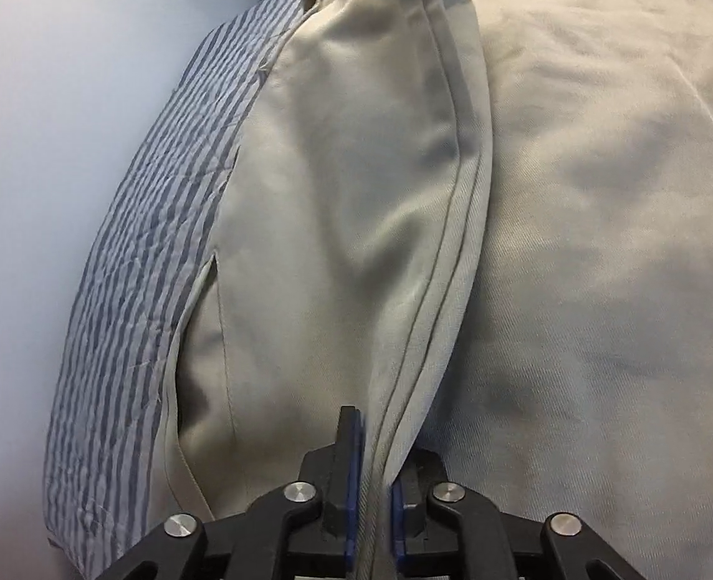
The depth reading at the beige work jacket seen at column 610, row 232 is 9.4 centimetres.
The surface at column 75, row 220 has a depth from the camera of 36.9 centimetres.
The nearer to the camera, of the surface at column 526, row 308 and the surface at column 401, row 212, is the surface at column 526, row 308.
